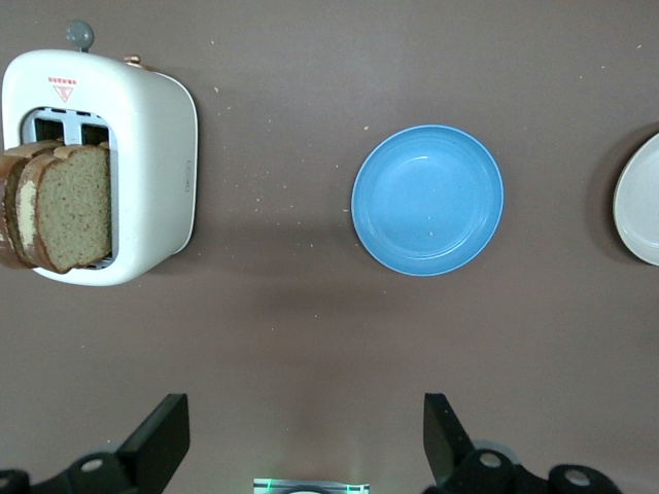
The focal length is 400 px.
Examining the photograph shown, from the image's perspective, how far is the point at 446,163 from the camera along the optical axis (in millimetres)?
523

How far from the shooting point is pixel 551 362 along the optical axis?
0.61 meters

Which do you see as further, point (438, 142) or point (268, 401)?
point (268, 401)

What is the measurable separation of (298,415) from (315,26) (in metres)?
0.56

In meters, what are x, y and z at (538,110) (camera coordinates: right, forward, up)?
(0.265, 0.512, 0.182)

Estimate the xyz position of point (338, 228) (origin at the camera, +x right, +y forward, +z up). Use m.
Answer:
(0.007, 0.554, 0.031)

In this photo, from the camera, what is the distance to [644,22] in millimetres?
484

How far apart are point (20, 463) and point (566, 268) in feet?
3.03

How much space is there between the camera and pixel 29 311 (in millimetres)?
586

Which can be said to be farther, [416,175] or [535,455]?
[535,455]

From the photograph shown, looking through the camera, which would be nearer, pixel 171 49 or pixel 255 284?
pixel 171 49

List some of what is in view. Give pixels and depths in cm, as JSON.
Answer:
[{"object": "blue plate", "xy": [428, 201], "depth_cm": 53.8}]

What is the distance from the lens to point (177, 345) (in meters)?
0.60

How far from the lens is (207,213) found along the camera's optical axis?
54.7 cm

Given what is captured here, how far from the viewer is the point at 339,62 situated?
0.50 m

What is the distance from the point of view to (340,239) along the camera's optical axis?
1.829ft

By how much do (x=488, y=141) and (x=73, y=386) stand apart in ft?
2.35

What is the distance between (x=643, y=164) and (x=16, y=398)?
97.6 cm
